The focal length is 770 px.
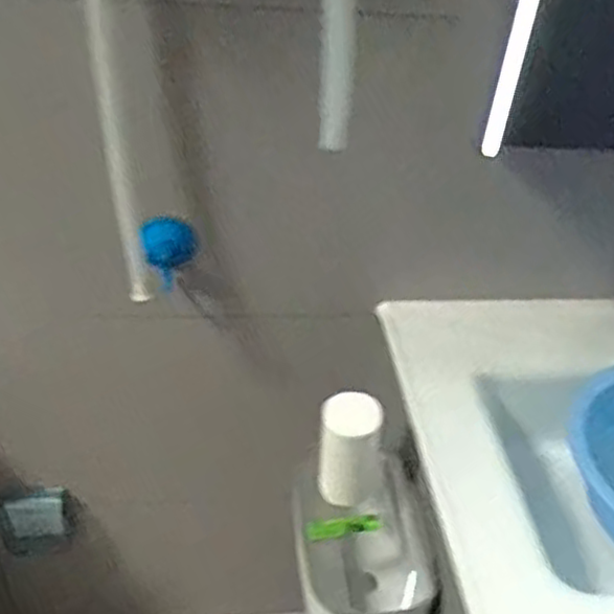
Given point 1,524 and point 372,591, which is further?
point 1,524

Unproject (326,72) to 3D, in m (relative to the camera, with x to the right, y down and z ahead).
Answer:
(0.014, -0.169, 0.562)

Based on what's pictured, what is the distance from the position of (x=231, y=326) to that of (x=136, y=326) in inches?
5.46

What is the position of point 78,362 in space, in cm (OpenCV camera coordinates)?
(-33.6, 8.2, 114.0)

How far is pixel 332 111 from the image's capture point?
599 millimetres

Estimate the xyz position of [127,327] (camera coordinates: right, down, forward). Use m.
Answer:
(-0.256, 0.030, 1.099)

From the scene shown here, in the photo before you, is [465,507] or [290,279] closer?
[465,507]

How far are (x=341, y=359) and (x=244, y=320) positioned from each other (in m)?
0.203

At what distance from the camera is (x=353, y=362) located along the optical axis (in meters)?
1.277

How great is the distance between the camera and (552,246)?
3.972ft

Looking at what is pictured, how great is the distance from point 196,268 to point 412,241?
1.108ft

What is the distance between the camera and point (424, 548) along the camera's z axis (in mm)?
953

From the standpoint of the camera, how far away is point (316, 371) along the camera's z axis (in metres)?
1.264

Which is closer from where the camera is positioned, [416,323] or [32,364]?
[416,323]

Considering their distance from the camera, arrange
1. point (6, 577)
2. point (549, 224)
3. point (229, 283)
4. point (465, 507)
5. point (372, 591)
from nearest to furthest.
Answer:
1. point (465, 507)
2. point (372, 591)
3. point (229, 283)
4. point (549, 224)
5. point (6, 577)

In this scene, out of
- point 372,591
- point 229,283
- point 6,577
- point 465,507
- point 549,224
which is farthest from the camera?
point 6,577

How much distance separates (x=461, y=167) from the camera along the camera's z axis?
1.088m

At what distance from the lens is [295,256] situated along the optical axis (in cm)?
109.5

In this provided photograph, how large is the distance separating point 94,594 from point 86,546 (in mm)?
127

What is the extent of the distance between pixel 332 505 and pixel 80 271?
1.455ft

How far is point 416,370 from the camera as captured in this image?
94.6 centimetres

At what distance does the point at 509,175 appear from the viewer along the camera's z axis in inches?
44.19

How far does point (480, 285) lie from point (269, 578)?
735 millimetres
